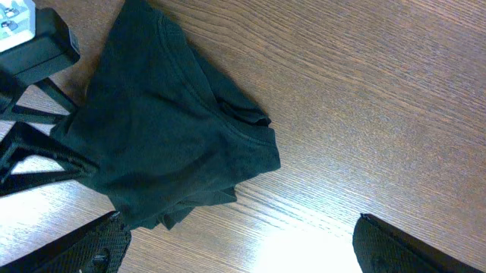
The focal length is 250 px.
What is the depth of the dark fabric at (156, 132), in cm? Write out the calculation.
True span ~ 19.7 cm
Endpoints: (96, 70), (225, 202)
Span in pixels = sqrt((225 - 96)**2 + (202 - 70)**2) = 185 px
Distance = focal length * true span / span in pixels = 250 * 19.7 / 185 = 26.6 cm
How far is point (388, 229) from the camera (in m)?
0.077
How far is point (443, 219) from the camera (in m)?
0.282
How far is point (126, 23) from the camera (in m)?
0.251
